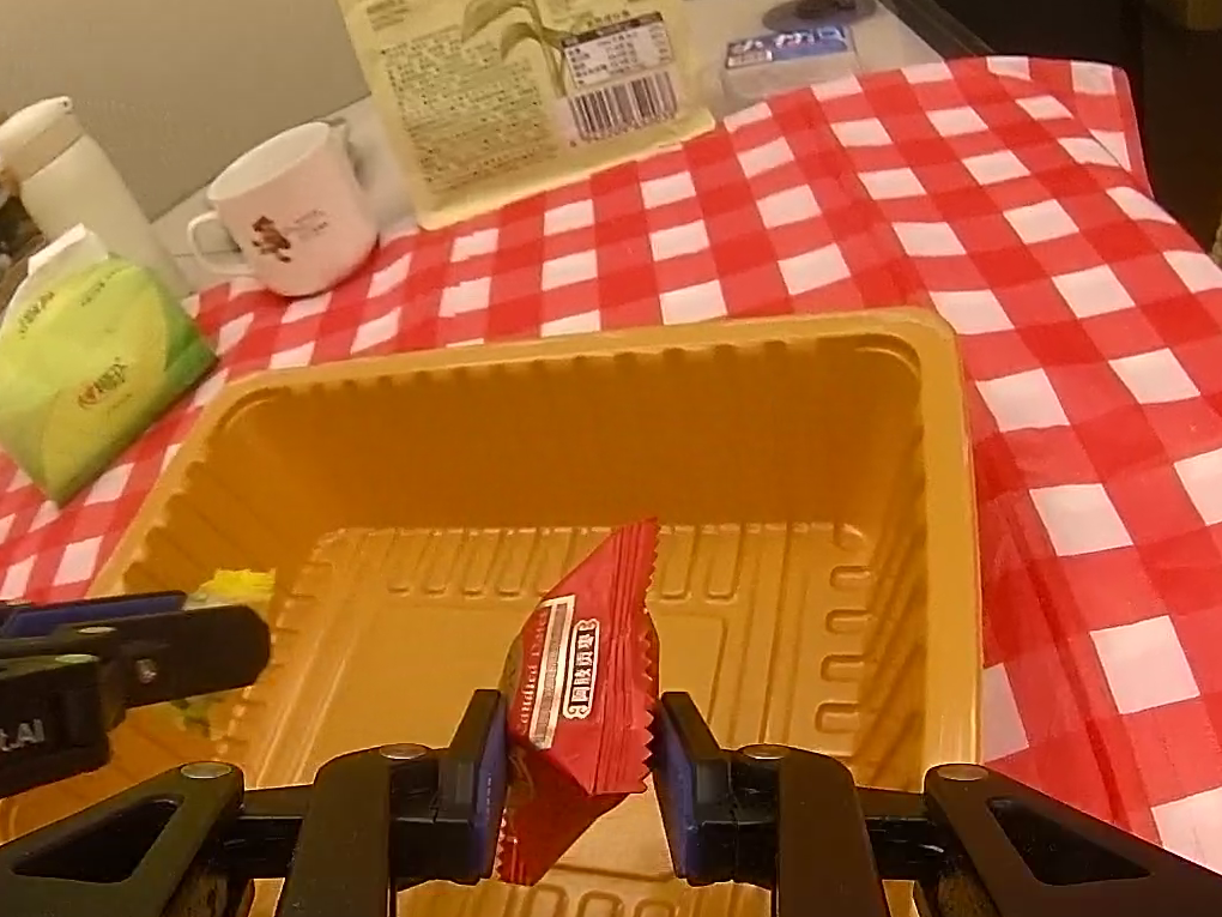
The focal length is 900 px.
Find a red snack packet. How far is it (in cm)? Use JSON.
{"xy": [579, 677], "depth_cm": 12.7}
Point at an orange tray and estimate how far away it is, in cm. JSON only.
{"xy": [412, 499], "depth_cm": 33.6}
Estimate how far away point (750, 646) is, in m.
0.26
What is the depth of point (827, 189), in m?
0.41
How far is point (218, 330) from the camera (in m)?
0.53
